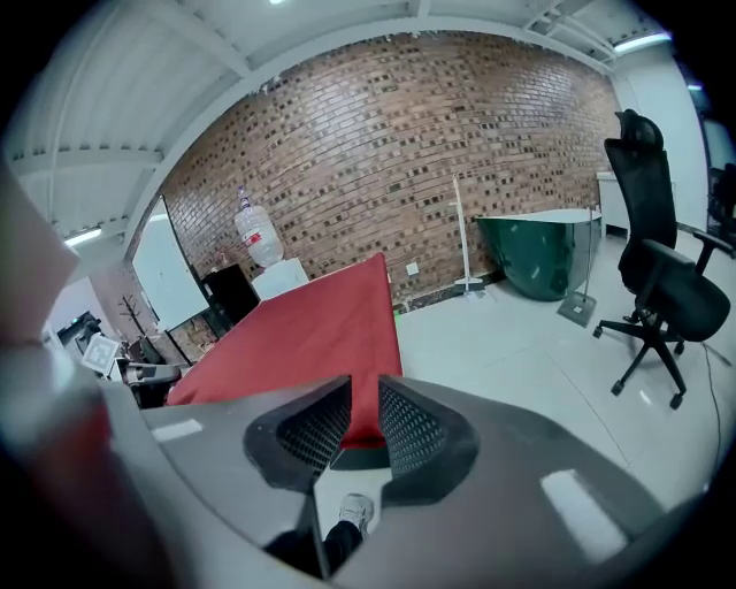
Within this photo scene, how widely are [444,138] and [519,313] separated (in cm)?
141.4

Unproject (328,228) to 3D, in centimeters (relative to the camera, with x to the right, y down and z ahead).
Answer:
(-30.1, -50.0, 133.5)

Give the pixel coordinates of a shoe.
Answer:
(353, 509)

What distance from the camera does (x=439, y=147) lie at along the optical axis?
1037mm

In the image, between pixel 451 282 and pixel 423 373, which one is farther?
pixel 451 282

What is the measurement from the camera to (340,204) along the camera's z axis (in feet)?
4.122

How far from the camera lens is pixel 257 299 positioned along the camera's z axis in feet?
5.239

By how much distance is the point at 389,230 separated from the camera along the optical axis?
4.336 ft

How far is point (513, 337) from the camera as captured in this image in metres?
0.876

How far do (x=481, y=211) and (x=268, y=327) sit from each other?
162.3 centimetres

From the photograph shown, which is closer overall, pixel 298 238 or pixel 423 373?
pixel 423 373

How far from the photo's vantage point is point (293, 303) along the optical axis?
544 millimetres

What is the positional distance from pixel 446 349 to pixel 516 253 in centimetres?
80.8

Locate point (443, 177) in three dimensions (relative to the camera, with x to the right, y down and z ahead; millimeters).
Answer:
(593, -864, 1130)

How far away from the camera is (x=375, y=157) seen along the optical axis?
1.101 meters

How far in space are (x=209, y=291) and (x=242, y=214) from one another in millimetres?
687

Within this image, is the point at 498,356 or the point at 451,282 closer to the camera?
the point at 498,356

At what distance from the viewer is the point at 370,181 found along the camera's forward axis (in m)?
1.178
